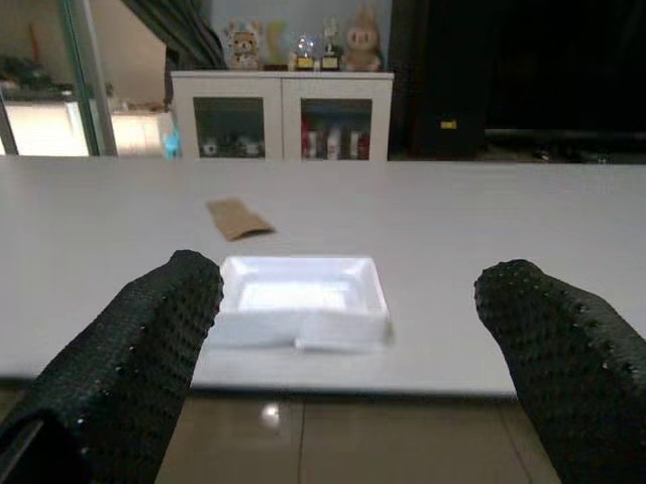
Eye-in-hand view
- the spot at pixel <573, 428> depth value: 7.0cm
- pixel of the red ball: not in the image
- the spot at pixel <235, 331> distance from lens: 31.2cm
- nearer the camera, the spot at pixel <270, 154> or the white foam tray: the white foam tray
